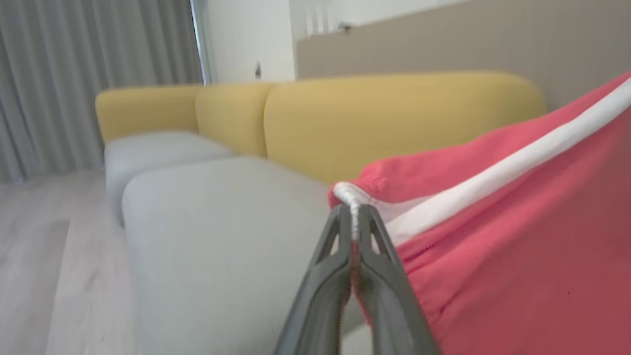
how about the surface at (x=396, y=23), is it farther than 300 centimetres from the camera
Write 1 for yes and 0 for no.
0

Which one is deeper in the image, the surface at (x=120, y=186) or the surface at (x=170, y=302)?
The surface at (x=120, y=186)

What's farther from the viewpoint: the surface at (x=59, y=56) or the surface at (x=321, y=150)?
The surface at (x=59, y=56)

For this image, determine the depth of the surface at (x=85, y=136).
296.8 centimetres

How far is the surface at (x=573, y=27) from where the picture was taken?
68.0 centimetres

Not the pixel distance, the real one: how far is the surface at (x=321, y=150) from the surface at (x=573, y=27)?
78.6 centimetres

